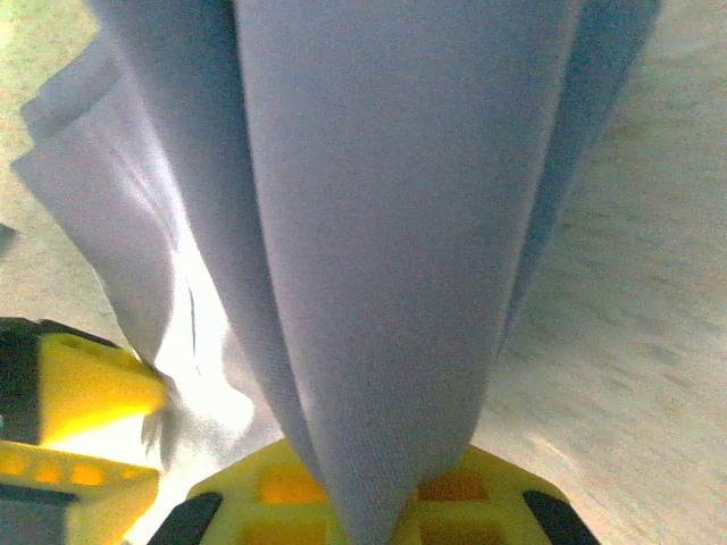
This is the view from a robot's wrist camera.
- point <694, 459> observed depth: 5 inches
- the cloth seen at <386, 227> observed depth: 2 inches
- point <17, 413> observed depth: 8 inches
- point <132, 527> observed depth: 7 inches
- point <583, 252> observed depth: 5 inches
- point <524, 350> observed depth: 5 inches
